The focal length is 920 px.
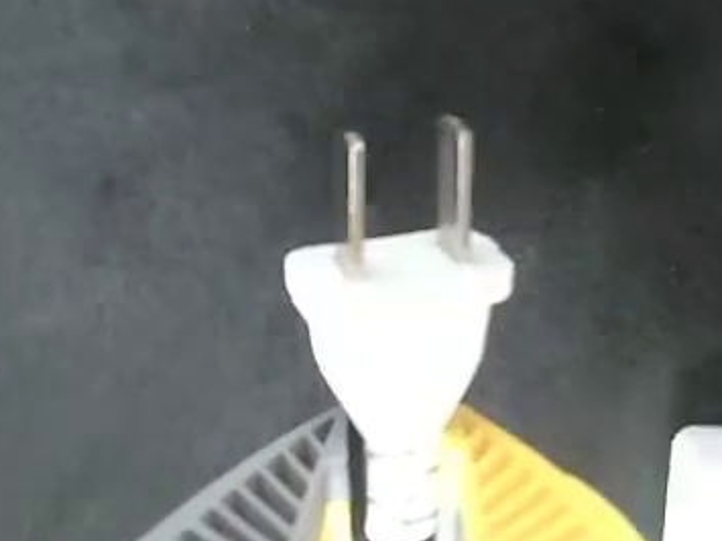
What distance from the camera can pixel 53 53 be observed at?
0.151m

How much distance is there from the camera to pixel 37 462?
0.584 ft

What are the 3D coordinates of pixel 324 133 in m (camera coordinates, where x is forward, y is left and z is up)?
(0.148, 0.006, 0.022)

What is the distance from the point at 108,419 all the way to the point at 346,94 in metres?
0.075

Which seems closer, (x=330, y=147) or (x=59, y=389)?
(x=330, y=147)

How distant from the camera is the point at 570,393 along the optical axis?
0.158 metres

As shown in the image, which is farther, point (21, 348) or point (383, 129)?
point (21, 348)

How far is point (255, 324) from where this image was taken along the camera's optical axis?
0.531 ft

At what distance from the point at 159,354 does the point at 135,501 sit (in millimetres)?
32

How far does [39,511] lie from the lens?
0.597 feet

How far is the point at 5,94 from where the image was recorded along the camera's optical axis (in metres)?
0.154

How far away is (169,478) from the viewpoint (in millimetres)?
175

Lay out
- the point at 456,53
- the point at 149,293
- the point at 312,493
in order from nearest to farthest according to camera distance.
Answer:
the point at 312,493 → the point at 456,53 → the point at 149,293

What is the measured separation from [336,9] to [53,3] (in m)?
0.044

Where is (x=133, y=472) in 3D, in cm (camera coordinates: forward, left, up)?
(17.6, 4.2, -3.8)

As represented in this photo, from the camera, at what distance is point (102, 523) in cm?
18.1

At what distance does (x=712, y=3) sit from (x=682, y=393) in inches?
2.52

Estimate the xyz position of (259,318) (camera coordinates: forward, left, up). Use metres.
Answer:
(0.161, 0.018, -0.008)

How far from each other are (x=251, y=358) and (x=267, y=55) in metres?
0.053

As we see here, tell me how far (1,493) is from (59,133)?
0.239ft

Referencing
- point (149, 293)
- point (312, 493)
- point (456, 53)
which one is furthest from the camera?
point (149, 293)

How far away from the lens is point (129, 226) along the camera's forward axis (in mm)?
159
